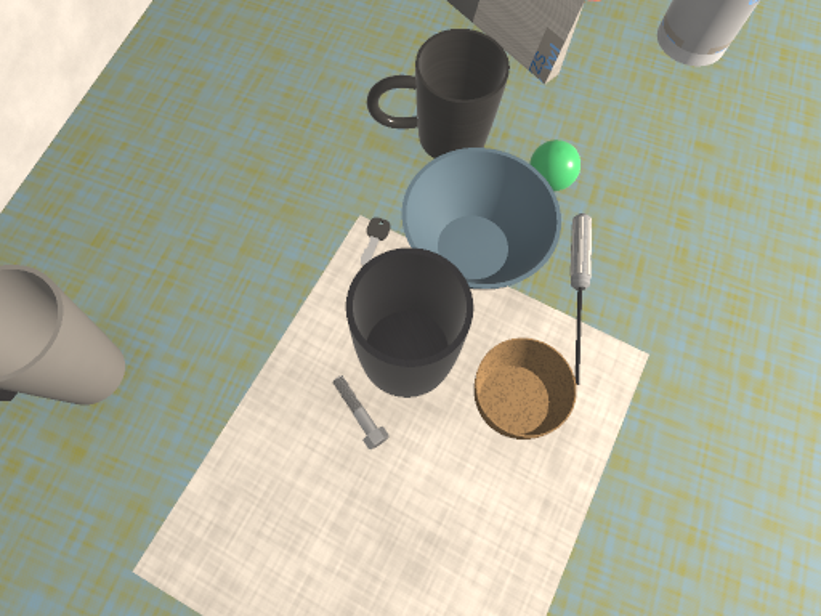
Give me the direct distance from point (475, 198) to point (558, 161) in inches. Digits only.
2.9
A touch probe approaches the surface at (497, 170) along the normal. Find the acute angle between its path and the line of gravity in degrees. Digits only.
66
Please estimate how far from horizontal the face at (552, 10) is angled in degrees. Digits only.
77
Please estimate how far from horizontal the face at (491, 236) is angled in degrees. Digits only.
0
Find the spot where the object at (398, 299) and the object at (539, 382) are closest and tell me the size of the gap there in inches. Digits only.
0.6
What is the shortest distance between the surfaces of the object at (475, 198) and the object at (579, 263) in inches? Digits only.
1.5
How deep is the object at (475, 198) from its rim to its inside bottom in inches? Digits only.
2.1
